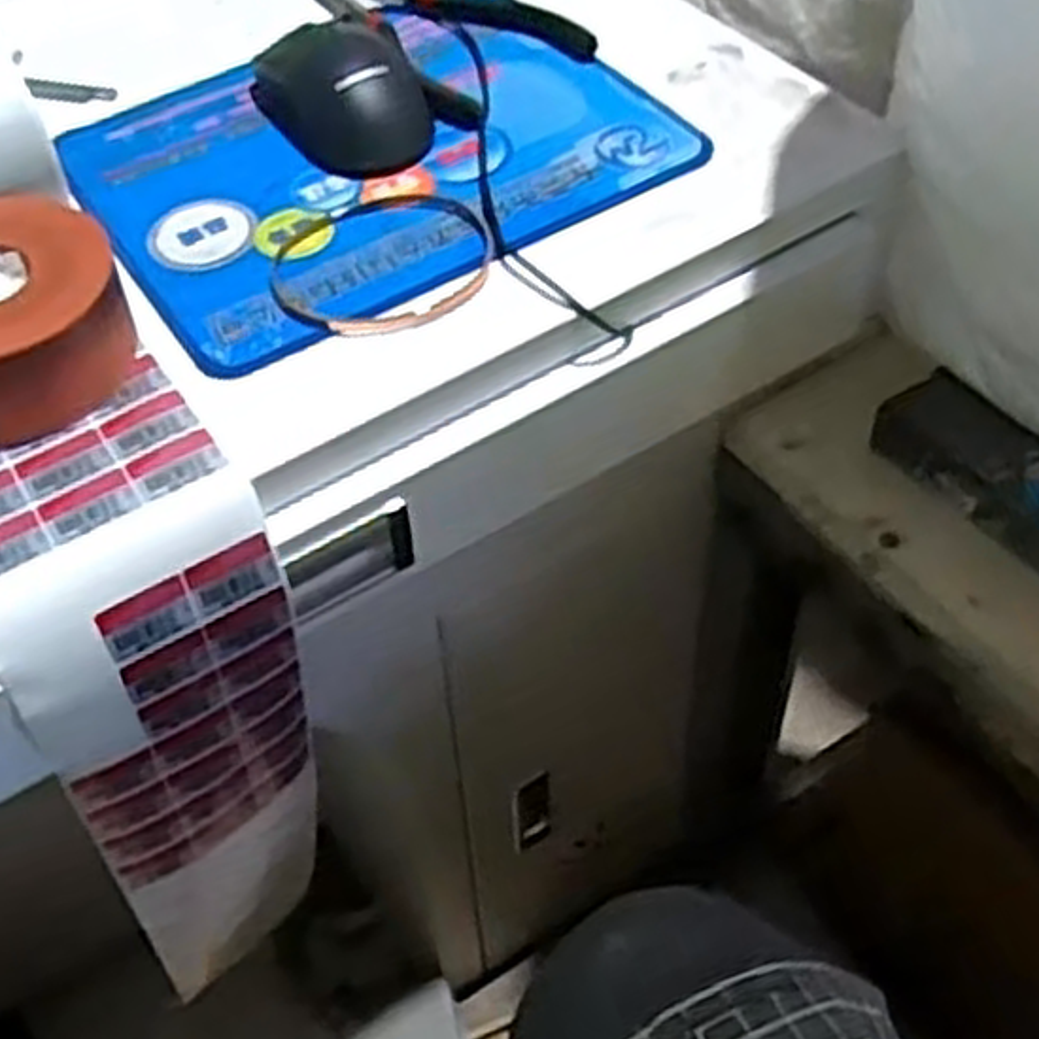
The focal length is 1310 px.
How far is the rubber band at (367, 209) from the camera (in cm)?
56.5
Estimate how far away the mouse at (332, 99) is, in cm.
63.8
